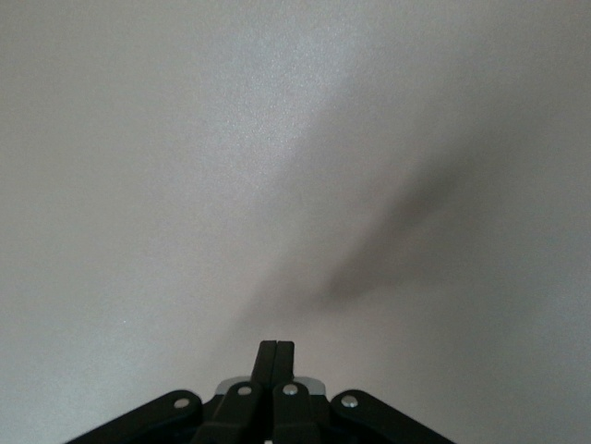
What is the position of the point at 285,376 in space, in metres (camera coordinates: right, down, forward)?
(-0.005, 0.055, 0.130)

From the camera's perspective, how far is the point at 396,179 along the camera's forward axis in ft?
0.632

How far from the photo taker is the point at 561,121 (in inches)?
6.79

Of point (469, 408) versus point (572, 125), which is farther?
point (469, 408)

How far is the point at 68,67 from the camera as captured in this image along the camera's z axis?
20.2 cm

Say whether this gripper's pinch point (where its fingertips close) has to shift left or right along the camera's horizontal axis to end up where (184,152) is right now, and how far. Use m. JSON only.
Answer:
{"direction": "left", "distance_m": 0.056}

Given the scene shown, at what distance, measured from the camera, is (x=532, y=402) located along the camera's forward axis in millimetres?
218

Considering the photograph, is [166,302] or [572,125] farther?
[166,302]

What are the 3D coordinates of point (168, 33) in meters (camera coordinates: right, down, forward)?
(-0.069, -0.102, 0.189)

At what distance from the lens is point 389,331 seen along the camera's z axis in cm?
21.9

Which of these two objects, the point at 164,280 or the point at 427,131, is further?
the point at 164,280

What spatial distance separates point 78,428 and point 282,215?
24.5 cm

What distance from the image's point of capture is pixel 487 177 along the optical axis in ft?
0.607

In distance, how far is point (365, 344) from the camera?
22.4cm

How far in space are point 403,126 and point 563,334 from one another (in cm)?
15.0

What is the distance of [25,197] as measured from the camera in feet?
0.759

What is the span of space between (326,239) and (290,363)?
0.084 metres

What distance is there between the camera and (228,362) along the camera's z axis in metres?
0.244

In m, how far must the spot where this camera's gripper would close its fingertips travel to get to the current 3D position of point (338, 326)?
0.069

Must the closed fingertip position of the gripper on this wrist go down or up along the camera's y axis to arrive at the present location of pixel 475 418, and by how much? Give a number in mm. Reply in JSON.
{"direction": "down", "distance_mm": 61}

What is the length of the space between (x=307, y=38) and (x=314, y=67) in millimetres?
14

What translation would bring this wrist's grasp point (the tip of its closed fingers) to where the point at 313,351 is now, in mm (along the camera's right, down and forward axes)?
(20, 19, 67)

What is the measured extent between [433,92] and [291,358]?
0.143 metres

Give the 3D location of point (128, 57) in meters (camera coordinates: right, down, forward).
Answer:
(-0.093, -0.092, 0.195)

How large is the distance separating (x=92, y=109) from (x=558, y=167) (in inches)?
10.05
